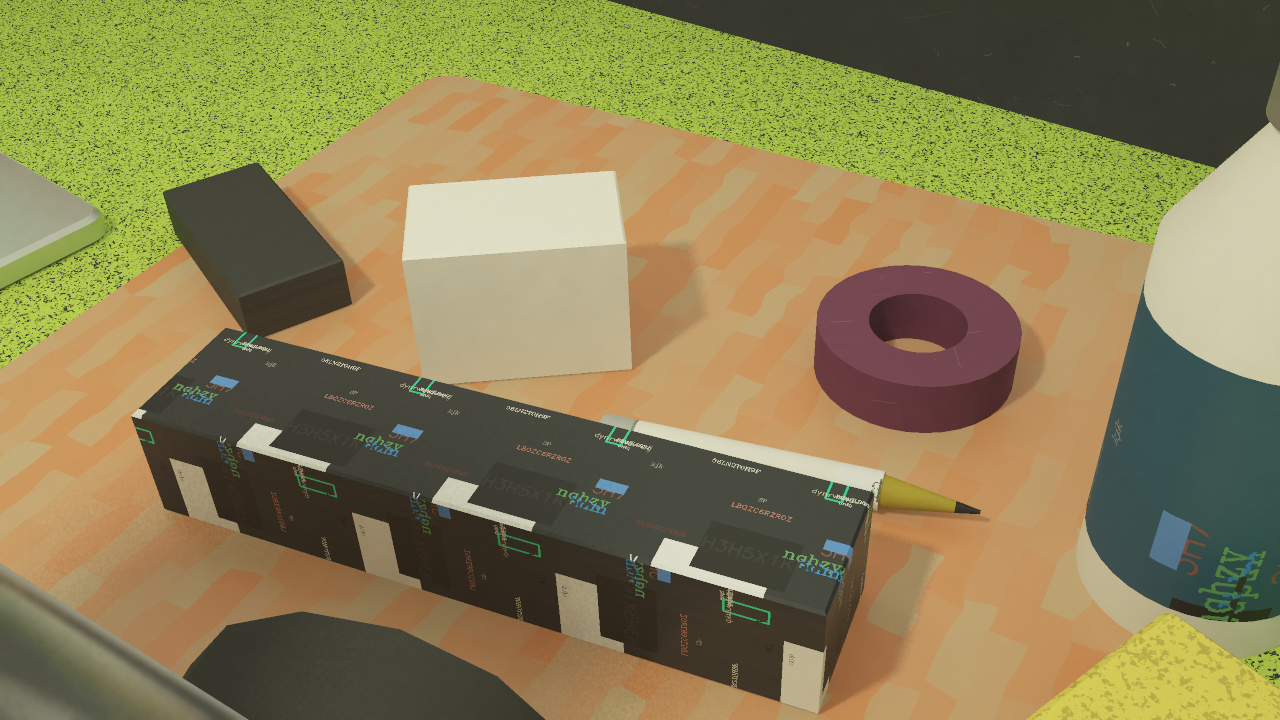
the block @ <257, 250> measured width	0.042 metres
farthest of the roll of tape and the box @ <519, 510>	The roll of tape
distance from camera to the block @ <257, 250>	0.469 metres
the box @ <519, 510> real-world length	0.207 metres
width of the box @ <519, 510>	0.057 metres
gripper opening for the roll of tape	0.063 metres
